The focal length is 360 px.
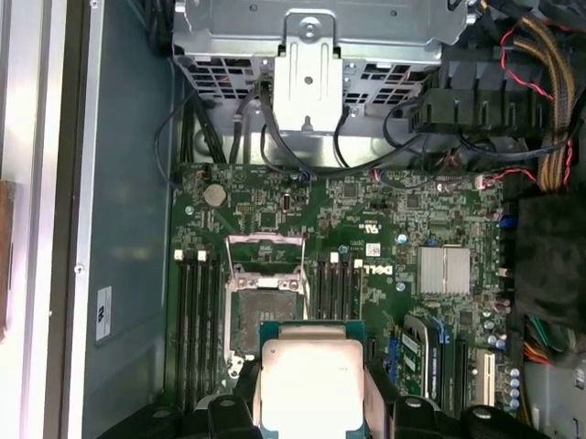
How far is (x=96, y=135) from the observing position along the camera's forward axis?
0.184m

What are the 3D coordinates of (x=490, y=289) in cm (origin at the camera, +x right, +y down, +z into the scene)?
(18.3, 6.0, 33.2)

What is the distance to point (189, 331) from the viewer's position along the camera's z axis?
1.070ft

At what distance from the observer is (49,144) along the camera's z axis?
0.355 metres

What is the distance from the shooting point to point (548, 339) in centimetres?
28.9

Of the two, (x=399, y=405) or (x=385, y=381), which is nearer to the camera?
(x=399, y=405)

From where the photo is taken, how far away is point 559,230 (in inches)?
10.23

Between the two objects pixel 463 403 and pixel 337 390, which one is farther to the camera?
pixel 463 403

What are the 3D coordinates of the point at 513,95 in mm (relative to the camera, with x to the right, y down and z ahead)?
(162, -94, 262)

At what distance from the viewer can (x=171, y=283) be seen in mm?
329

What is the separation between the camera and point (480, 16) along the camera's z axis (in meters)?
0.234

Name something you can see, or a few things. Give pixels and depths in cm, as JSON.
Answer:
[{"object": "motherboard", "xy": [366, 220], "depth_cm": 33.4}]

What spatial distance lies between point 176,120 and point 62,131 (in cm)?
16.4

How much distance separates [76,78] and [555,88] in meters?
0.294

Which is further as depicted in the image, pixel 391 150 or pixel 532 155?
pixel 391 150

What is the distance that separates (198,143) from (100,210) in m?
0.164

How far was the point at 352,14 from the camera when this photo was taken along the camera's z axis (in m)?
0.256

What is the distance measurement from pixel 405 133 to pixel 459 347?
8.10 inches
